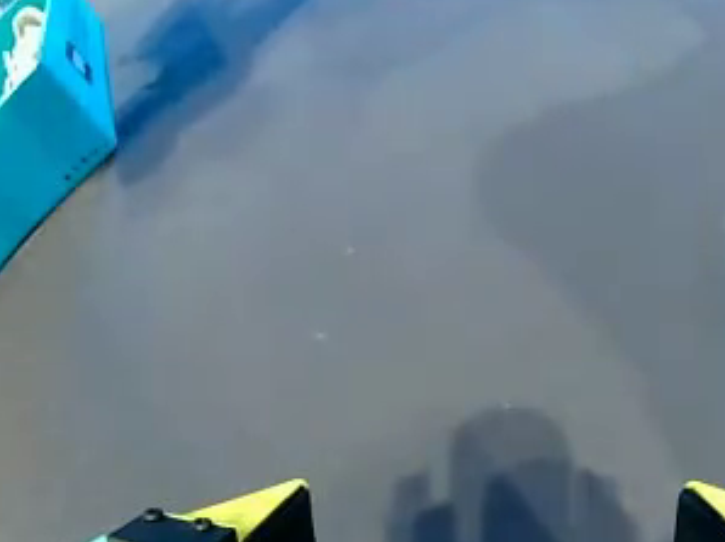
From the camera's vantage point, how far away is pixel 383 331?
0.322m

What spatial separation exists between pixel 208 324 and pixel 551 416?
245 mm

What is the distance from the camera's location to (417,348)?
311 mm

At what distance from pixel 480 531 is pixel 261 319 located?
0.651 feet

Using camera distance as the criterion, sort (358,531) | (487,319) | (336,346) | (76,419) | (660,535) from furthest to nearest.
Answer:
1. (76,419)
2. (336,346)
3. (487,319)
4. (358,531)
5. (660,535)

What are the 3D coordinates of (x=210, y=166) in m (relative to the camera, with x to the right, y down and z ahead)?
(-0.137, -0.091, 0.436)

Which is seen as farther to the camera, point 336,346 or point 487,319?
point 336,346

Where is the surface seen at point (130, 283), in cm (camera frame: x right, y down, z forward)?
(-20.2, 0.8, 41.1)

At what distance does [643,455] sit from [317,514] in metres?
0.195

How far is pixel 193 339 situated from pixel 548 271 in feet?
0.835

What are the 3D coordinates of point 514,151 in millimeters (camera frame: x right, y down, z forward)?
(106, -86, 349)

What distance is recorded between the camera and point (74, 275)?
443 mm

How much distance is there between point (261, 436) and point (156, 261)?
0.590ft

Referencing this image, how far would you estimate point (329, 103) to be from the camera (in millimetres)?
423

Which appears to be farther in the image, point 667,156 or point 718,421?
point 667,156

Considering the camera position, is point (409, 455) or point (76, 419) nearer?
point (409, 455)

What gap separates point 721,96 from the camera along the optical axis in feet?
1.045

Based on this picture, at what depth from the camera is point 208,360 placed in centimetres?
35.5

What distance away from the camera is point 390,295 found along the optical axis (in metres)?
0.331

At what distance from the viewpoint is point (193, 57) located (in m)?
0.527

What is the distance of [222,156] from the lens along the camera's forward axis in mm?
436

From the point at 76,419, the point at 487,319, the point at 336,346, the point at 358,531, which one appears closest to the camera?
the point at 358,531

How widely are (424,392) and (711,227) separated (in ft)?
0.716
